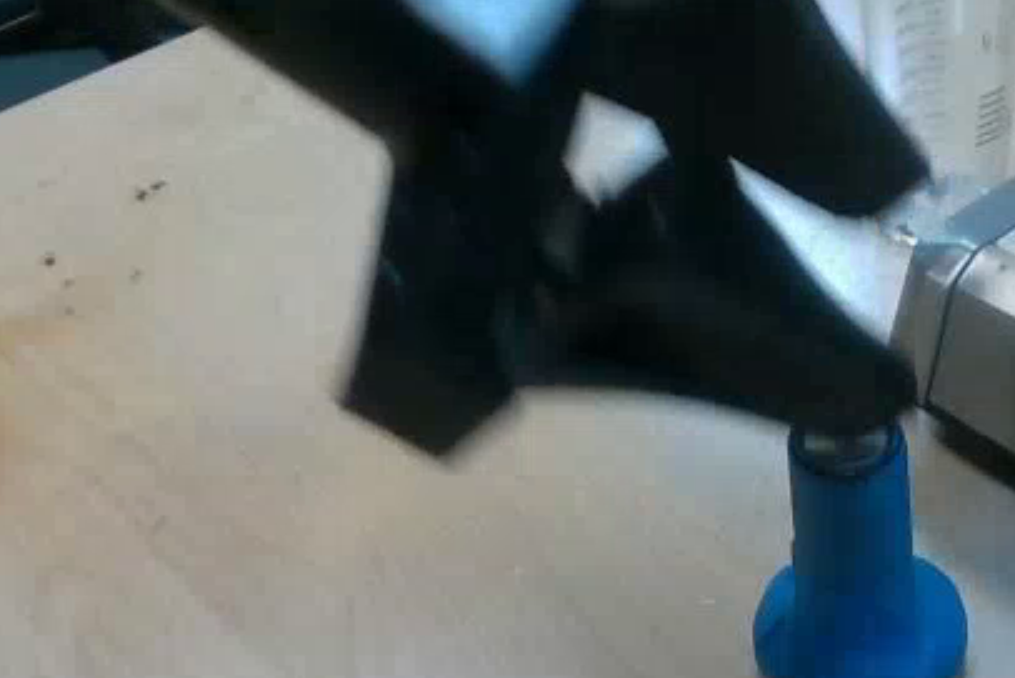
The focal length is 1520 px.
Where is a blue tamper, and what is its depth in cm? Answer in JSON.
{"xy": [856, 624], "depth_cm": 33.6}
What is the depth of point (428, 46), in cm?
22.0
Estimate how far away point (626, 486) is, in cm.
41.4
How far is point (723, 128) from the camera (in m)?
0.298
